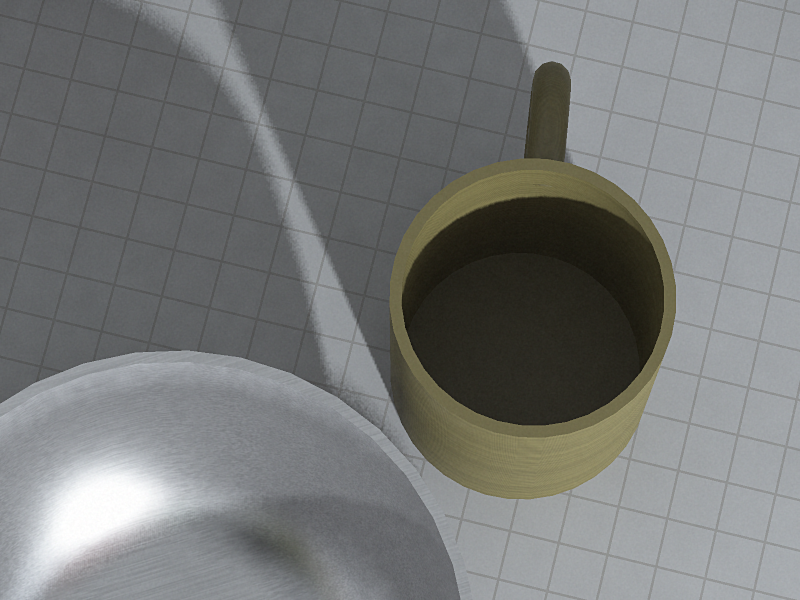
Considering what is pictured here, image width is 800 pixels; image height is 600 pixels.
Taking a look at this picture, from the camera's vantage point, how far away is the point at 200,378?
2.779ft

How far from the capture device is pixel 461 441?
832mm

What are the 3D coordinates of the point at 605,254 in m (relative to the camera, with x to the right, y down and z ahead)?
(0.055, -0.012, 0.869)

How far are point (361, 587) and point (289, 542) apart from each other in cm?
2.4

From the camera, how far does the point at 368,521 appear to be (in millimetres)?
861

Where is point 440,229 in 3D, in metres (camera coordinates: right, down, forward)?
(0.010, -0.018, 0.840)

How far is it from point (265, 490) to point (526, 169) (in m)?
0.122

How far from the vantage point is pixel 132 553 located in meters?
0.881

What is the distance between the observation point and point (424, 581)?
2.785 feet

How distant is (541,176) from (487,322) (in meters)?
0.083

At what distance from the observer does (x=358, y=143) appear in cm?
91.3

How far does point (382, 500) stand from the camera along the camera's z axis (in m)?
0.853

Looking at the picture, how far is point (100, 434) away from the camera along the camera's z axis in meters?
0.863

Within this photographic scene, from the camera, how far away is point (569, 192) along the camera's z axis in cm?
83.3

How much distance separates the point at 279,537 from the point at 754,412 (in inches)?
5.32

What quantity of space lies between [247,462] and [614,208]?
0.410 feet

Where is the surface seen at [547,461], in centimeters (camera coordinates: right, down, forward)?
(3.8, 4.1, 83.6)

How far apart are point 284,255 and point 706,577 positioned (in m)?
0.146
